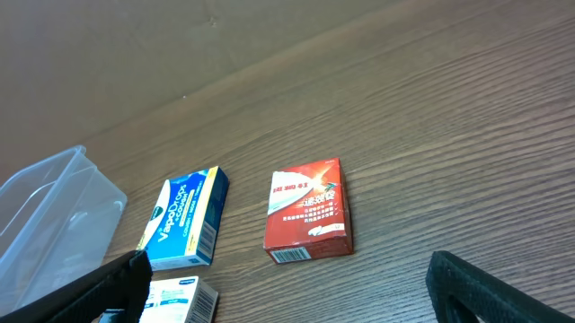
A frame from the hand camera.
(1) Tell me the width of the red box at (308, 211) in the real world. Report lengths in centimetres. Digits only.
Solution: 7.3
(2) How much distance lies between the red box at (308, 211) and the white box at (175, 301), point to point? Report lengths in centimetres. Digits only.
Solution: 13.0
